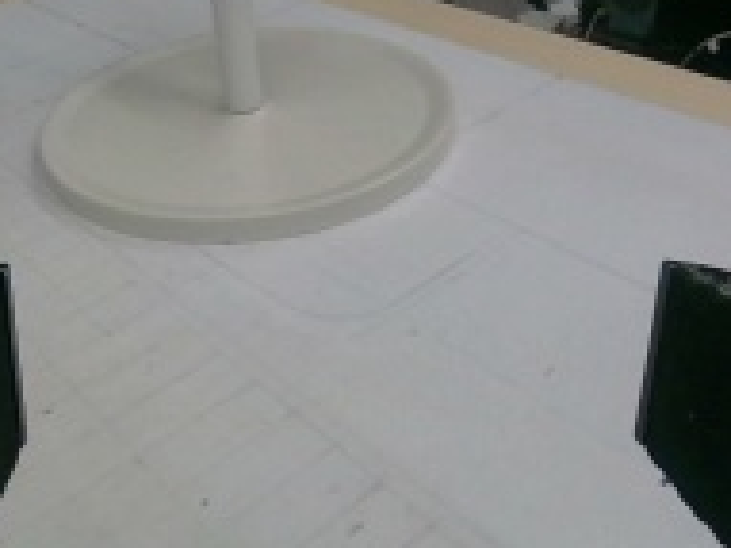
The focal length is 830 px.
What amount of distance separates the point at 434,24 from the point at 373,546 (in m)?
0.381

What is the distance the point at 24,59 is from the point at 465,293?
1.158ft

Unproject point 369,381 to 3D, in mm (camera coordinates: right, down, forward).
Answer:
(0, 35, 278)

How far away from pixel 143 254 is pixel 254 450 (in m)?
0.119

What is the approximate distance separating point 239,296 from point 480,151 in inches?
5.78

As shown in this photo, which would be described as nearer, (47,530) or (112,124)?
(47,530)

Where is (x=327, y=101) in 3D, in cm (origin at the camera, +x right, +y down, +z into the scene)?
(-2.1, -8.7, 42.1)

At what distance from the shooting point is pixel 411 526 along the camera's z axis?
23.3 centimetres

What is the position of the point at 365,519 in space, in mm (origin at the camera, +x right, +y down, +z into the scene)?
(-1, 69, 235)

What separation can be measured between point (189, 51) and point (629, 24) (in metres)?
1.353

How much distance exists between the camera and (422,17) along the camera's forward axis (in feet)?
1.767

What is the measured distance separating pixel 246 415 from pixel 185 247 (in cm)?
10.1

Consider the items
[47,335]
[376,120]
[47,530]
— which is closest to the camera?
[47,530]

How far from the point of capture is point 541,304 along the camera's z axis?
310mm

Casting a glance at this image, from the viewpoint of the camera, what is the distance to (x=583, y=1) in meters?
1.706

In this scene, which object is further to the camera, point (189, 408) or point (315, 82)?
point (315, 82)

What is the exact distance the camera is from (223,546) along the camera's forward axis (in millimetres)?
227

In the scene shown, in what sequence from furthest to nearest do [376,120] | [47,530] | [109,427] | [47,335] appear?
1. [376,120]
2. [47,335]
3. [109,427]
4. [47,530]

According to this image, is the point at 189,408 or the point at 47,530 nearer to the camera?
the point at 47,530

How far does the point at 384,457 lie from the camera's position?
252mm

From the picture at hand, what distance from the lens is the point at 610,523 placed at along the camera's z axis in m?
0.235

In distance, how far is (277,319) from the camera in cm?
30.3

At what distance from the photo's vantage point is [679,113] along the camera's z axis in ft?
1.414
